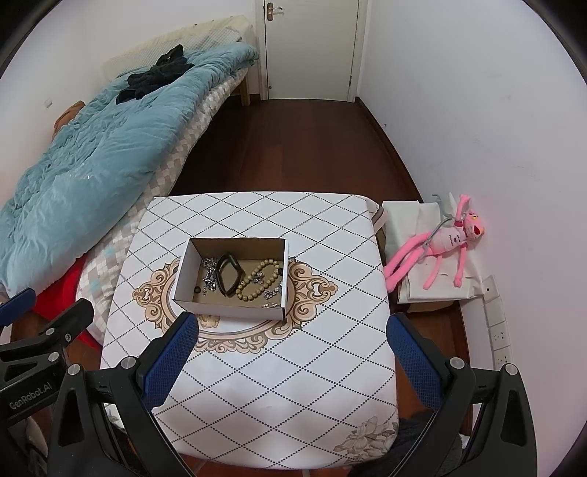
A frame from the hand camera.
- Which is farther out, point (362, 341) or point (226, 186)? Reply in plain English.
- Point (226, 186) is further.
- What distance separates point (323, 85) from the camera? Reply in plain English.
- The camera is 169.8 cm from point (323, 85).
- Where along the depth axis is point (420, 102), counting from the camera? Reply in plain English.
- I'd say 84.4 cm.
- In this picture, how far from the camera is point (284, 109)? Reply in plain English.
- Looks like 170.1 cm.
- What depth does the camera see point (328, 284) at? Reply in plain English.
- Roughly 40.0 cm.
